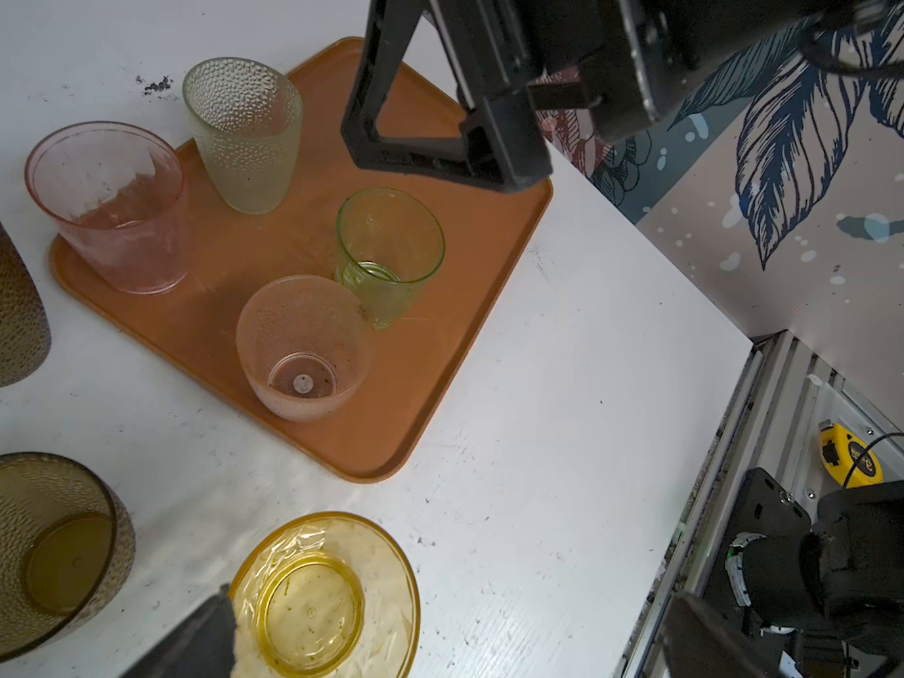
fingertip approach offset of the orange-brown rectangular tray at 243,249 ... 28.0 centimetres
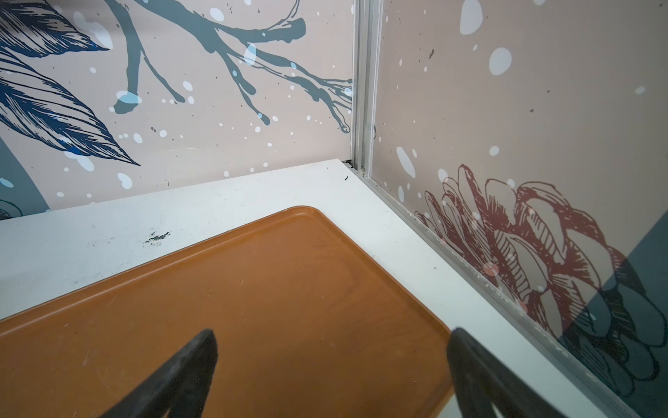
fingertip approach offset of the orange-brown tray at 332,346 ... 6.7 centimetres
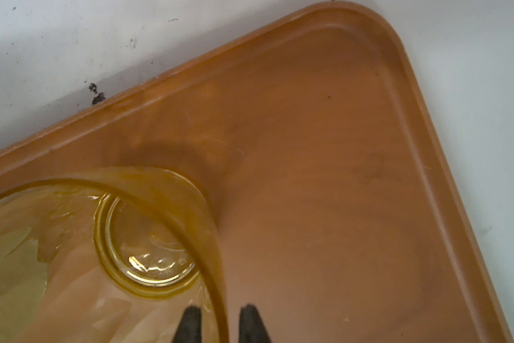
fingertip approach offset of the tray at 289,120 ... 9.1 centimetres
